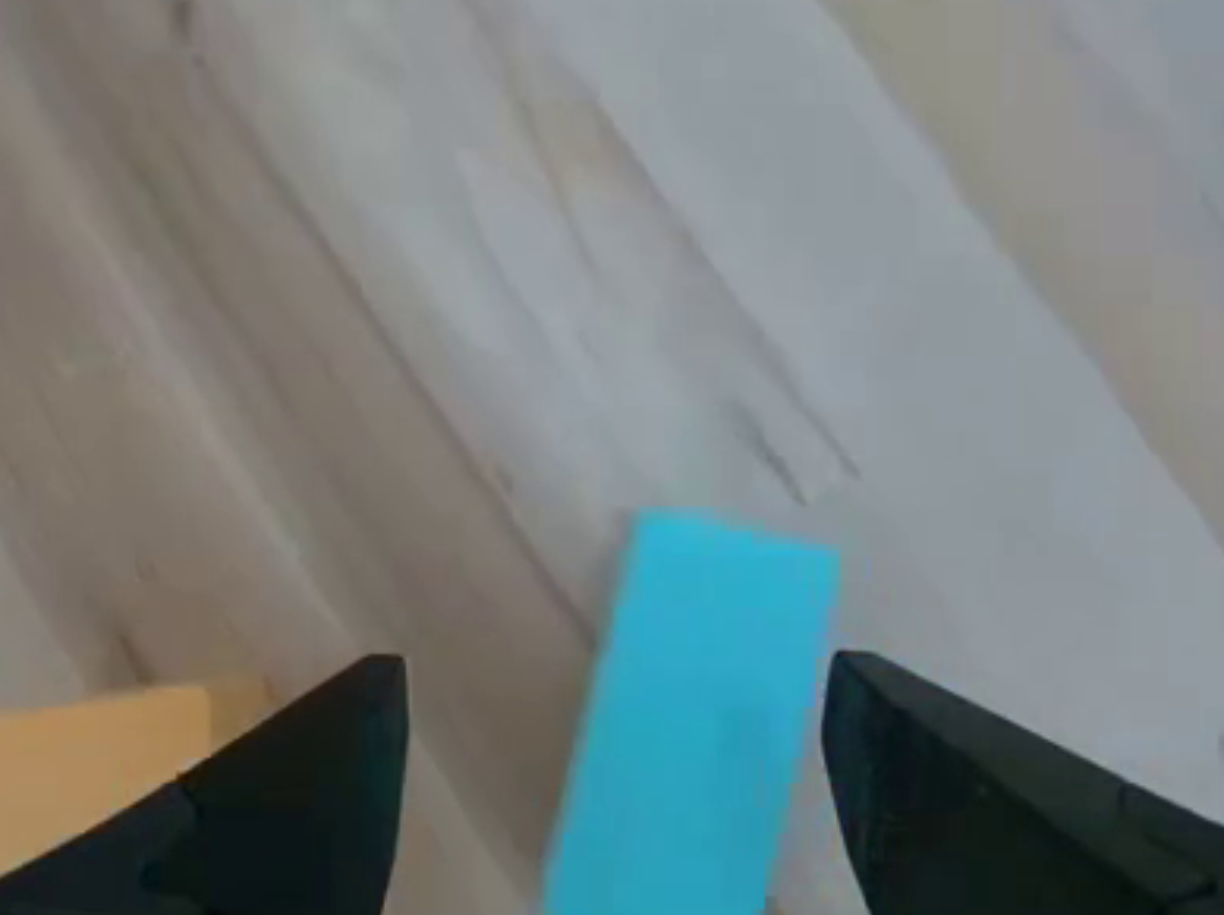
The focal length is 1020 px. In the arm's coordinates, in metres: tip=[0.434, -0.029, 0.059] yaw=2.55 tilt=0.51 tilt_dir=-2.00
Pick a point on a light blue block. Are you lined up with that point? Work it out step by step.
Light blue block: pixel (693, 734)
Where the gripper would land: (622, 695)
Gap right in the picture: about 0.010 m
Gap up in the picture: about -0.006 m
Picture right, in the arm's axes = (cos(yaw), sin(yaw)) = (cos(2.55), sin(2.55)) = (-0.830, 0.558)
Picture up, in the arm's axes = (-sin(yaw), cos(yaw)) = (-0.558, -0.830)
Move = gap right * picture right + gap up * picture up = 0.010 * (-0.830, 0.558) + (-0.006) * (-0.558, -0.830) = (-0.005, 0.011) m
Goal = tip + move = (0.434, -0.029) + (-0.005, 0.011) = (0.429, -0.018) m
Distance to move = sqrt((-0.005)^2 + 0.011^2) = 0.012 m
Lined up (within 0.02 m)? 0.012 < 0.02, so yes
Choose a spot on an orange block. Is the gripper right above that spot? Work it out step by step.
Orange block: pixel (11, 800)
Where the gripper would land: (622, 695)
Gap right in the picture: about -0.088 m
Gap up in the picture: about -0.016 m
Picture right, in the arm's axes = (cos(yaw), sin(yaw)) = (cos(2.55), sin(2.55)) = (-0.830, 0.558)
Picture up, in the arm's axes = (-sin(yaw), cos(yaw)) = (-0.558, -0.830)
Move = gap right * picture right + gap up * picture up = -0.088 * (-0.830, 0.558) + (-0.016) * (-0.558, -0.830) = (0.082, -0.036) m
Goal = tip + move = (0.434, -0.029) + (0.082, -0.036) = (0.516, -0.065) m
Distance to move = sqrt(0.082^2 + (-0.036)^2) = 0.090 m
Lined up (within 0.02 m)? 0.090 >= 0.02, so no
